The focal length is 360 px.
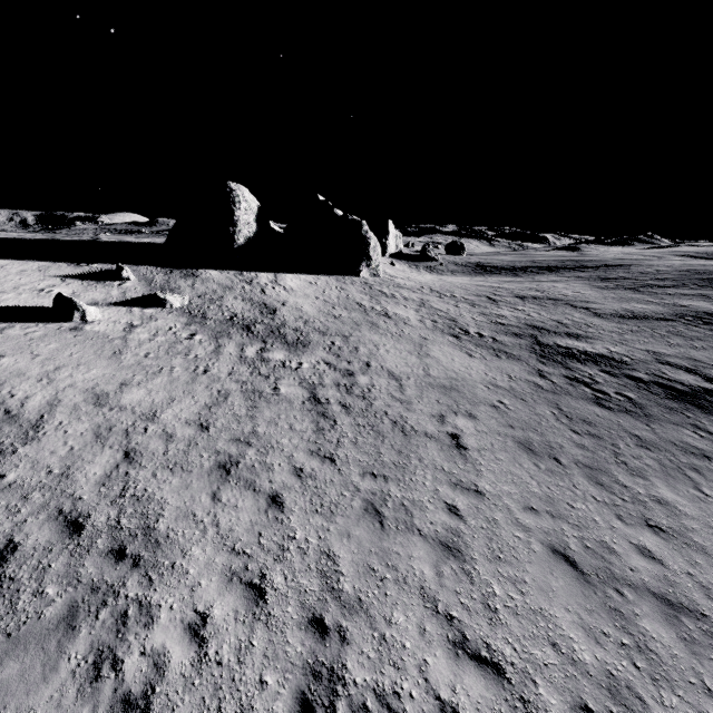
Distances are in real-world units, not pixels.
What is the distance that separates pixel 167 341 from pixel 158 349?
37.1 inches

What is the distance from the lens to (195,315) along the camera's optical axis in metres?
20.2

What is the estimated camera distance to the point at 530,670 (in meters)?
5.65

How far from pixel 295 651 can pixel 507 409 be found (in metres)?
10.9

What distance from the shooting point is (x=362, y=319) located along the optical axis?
23.7m

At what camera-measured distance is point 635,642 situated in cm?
611

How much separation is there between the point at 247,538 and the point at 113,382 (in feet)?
28.9

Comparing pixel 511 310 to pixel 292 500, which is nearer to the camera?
pixel 292 500

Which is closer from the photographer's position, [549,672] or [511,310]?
[549,672]

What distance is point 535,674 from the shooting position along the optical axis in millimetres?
5598

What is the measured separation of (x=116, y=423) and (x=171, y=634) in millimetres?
6985

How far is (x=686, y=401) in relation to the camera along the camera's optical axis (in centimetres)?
1479

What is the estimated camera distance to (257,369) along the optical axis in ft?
50.9

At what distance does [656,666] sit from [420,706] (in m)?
3.99

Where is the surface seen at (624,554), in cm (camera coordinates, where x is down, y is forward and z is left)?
(432, 779, -585)

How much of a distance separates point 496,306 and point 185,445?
2654 cm

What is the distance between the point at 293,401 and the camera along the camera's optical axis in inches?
521

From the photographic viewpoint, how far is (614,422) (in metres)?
13.1

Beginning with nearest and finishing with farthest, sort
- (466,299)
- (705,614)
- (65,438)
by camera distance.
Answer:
(705,614)
(65,438)
(466,299)

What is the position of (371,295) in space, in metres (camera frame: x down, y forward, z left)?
(-5.10, 29.97, -1.26)

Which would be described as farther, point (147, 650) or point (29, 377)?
point (29, 377)

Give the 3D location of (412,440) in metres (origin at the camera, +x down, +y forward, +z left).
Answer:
(2.72, 11.51, -1.82)

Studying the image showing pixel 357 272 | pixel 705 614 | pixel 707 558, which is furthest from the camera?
pixel 357 272
